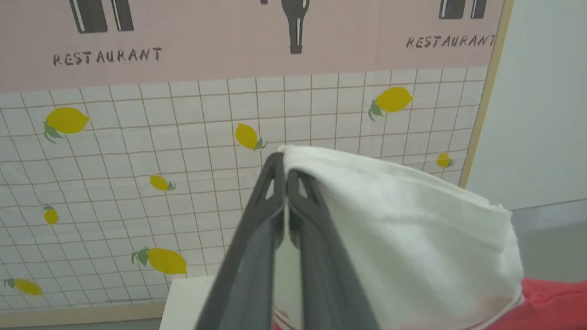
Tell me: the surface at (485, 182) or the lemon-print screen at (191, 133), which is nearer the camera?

The lemon-print screen at (191, 133)

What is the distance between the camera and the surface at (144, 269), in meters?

~0.678 m

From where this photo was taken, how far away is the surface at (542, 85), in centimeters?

~80.4 cm

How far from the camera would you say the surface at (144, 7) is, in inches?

~16.3 in

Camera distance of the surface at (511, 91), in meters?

~0.796 m

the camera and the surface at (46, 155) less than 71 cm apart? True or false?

True

